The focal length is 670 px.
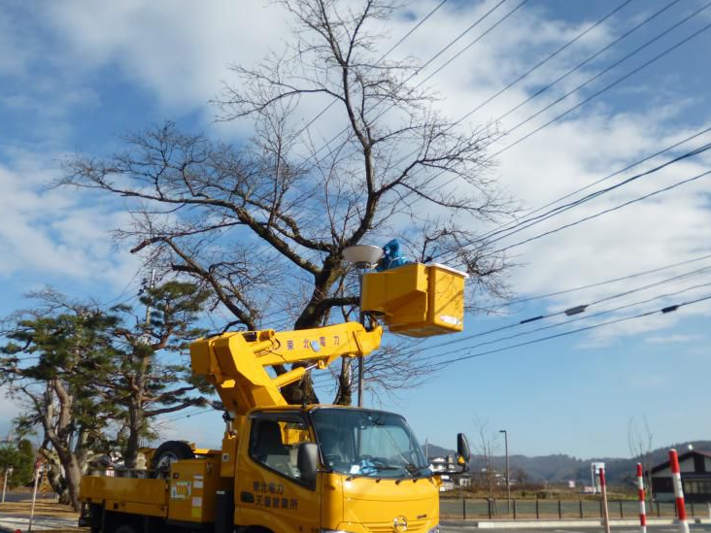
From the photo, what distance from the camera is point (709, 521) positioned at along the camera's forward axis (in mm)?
32718

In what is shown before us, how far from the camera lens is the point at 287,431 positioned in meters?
7.74

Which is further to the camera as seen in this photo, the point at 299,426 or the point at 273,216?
the point at 273,216

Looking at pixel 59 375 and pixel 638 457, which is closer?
pixel 59 375

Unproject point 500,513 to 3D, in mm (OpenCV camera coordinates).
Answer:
(7358, 12569, 33775)

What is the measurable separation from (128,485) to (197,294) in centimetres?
787

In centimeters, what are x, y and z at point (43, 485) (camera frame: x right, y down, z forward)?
(-2571, 1809, 5281)

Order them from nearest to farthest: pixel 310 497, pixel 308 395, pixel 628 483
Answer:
pixel 310 497
pixel 308 395
pixel 628 483

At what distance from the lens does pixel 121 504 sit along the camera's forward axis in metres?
9.89

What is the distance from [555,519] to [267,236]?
24.4m

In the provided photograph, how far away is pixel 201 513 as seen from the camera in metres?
8.14

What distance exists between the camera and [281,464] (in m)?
7.56

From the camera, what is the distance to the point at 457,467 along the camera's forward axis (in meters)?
8.49

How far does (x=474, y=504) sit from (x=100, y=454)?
21436 millimetres

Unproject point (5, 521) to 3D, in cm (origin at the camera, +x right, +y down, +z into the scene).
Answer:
(-1136, 830, 2070)

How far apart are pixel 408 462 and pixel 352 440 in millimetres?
817

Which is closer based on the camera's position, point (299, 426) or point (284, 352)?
point (299, 426)

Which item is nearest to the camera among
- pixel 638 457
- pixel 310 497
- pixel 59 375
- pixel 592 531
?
pixel 310 497

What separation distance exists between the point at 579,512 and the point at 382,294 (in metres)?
31.1

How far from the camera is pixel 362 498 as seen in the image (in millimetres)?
6890

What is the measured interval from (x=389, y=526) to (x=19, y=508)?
26853 millimetres

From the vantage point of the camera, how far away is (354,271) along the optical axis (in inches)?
534

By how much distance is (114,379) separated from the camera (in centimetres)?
2098
